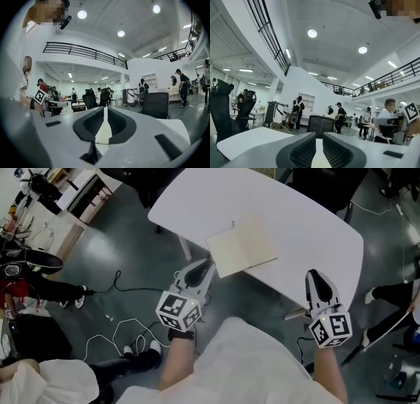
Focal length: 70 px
How far does the camera sit from the spot at pixel (321, 147)?
(A) 0.73 meters (B) 0.20 meters (C) 0.31 meters (D) 0.48 meters
D
i need the depth for the spot at pixel (301, 59)
(A) 6.96 meters (B) 3.49 meters
A
The spot at pixel (373, 94) vs the spot at pixel (311, 129): is the first one farther from the camera?
(A) Yes (B) No
A
Given 10 meters, is the spot at pixel (376, 74) nearer the camera than that?
(A) Yes (B) No
A
Measure the straight-line distance from the spot at pixel (376, 74) to the spot at pixel (373, 94).
(A) 1.81 meters (B) 3.64 meters (C) 14.74 meters (D) 7.33 meters
B
Let me know the depth of the spot at pixel (306, 42).
(A) 5.27 meters (B) 20.44 meters (C) 2.67 meters (D) 10.37 meters
A
